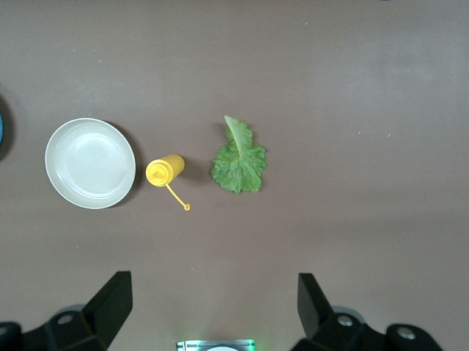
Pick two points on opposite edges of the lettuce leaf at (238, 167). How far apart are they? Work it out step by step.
Actual size: about 14.5 cm
Opposite edges: (232, 192), (249, 127)
Size in the image = sqrt((249 - 232)^2 + (192 - 127)^2) = 67 px
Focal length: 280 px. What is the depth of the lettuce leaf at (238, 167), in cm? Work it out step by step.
Distance from the camera = focal length * actual size / size in the image = 280 * 14.5 / 67 = 60.6 cm
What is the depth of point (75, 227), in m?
0.663
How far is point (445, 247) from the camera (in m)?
0.650
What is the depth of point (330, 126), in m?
0.607
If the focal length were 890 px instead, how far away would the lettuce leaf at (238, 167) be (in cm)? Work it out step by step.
Distance from the camera = focal length * actual size / size in the image = 890 * 14.5 / 67 = 192.6 cm
